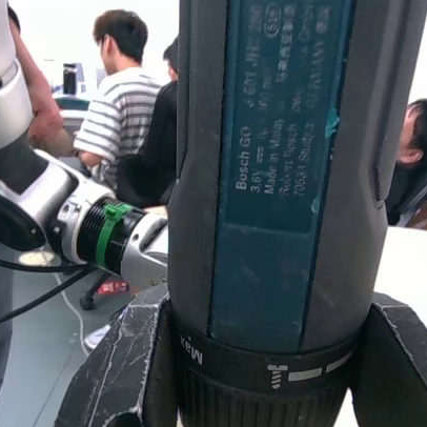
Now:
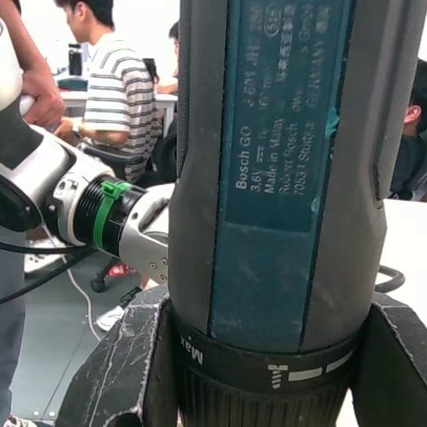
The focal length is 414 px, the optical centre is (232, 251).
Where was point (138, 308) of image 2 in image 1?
on the gripper
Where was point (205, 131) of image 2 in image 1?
on the gripper
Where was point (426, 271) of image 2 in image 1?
[411, 298]
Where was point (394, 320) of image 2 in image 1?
on the gripper
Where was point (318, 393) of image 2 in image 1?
on the gripper
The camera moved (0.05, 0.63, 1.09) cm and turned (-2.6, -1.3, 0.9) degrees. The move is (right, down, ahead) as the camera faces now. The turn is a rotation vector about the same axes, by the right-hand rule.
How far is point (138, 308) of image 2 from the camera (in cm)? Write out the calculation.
In image 1: it moves with the camera, so can't triangulate
Depth by eye ≈ 7.9 cm
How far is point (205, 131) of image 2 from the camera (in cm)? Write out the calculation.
In image 1: it moves with the camera, so can't triangulate
Depth by eye ≈ 6.1 cm
